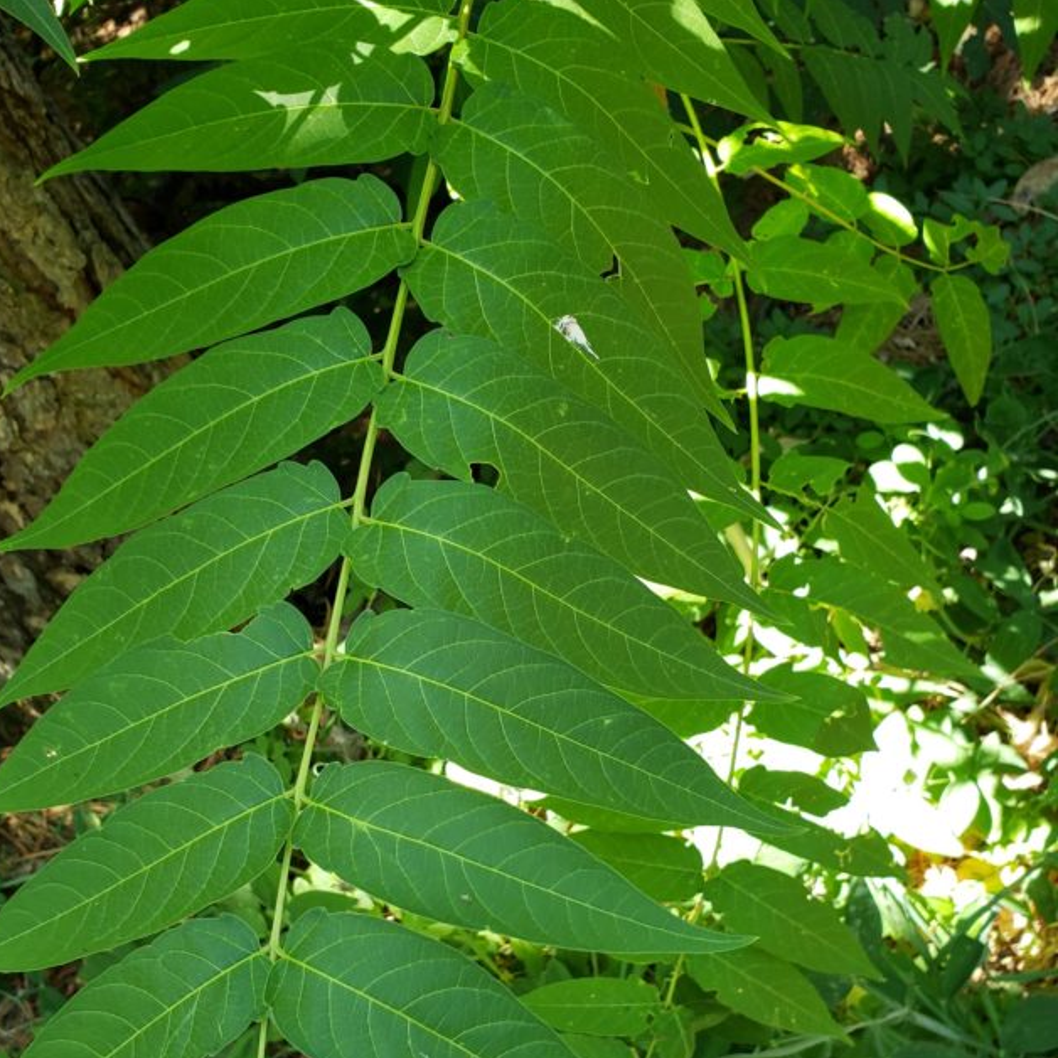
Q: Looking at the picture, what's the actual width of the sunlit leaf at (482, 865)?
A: 3 centimetres.
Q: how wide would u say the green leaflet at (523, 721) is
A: 3 centimetres.
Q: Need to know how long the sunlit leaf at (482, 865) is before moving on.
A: 11 centimetres.
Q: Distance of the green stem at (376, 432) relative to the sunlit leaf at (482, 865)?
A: 15 centimetres.
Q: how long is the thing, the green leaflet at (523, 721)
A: 12 centimetres.
